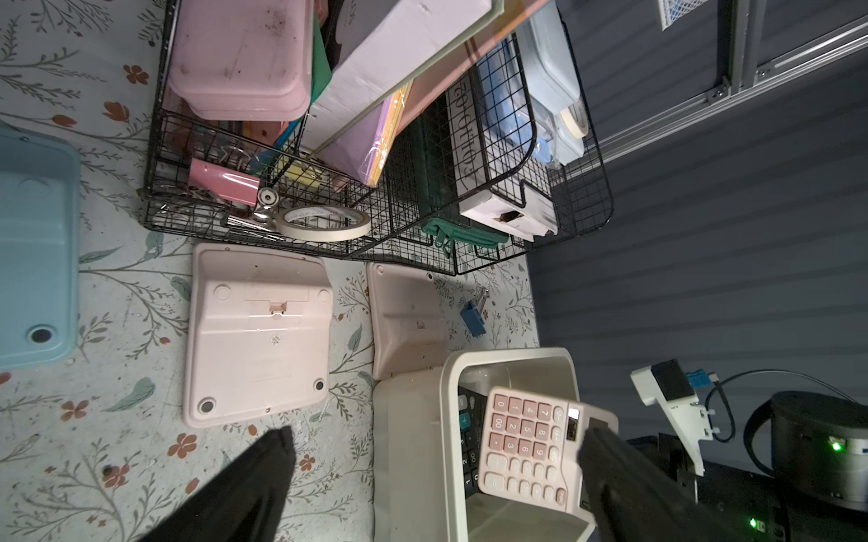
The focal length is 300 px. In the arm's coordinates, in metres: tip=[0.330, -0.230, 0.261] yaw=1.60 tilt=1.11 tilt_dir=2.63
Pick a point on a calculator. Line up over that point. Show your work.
Calculator: pixel (535, 426)
Going straight down, the gripper lands at: (222, 424)
Offset right in the image: about 0.259 m
Offset up in the image: about -0.007 m
Image right, in the arm's axes = (cos(yaw), sin(yaw)) = (cos(1.60), sin(1.60)) = (-0.029, 1.000)
Image up, in the arm's axes = (-sin(yaw), cos(yaw)) = (-1.000, -0.029)
Move = offset right * image right + offset up * image up = 0.259 * (-0.029, 1.000) + (-0.007) * (-1.000, -0.029) = (-0.001, 0.259) m
Goal = tip + move = (0.330, -0.230) + (-0.001, 0.259) = (0.329, 0.029) m
Distance to move = sqrt((-0.001)^2 + 0.259^2) = 0.259 m
Lined up before moving (within 0.02 m)? 0.259 >= 0.02, so no
